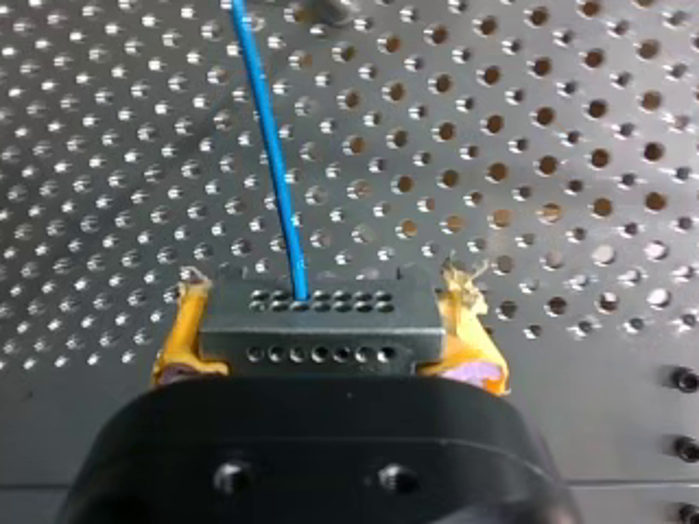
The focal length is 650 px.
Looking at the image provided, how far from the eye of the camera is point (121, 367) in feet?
1.103

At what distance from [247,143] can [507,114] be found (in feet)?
0.386

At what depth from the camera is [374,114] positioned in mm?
293

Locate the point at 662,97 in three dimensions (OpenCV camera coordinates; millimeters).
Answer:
(123, -65, 266)

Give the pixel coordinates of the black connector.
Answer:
(317, 332)

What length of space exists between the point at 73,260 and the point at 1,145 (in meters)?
0.071

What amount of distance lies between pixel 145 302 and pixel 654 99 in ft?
0.813

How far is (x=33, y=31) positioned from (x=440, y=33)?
0.199 m

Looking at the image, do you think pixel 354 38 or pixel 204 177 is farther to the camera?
pixel 204 177

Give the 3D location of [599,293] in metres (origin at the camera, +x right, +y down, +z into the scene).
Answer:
(0.105, 0.013, 0.281)

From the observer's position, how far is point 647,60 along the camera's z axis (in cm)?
26.5

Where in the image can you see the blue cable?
(274,140)

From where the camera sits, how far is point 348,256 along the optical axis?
0.306 metres

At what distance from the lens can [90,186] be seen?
32.6 cm

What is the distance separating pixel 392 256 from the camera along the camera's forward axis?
0.300 metres

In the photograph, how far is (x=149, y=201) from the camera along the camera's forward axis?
320 millimetres

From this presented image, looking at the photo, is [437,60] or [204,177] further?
[204,177]

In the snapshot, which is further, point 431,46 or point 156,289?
point 156,289

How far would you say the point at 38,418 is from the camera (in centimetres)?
35.2
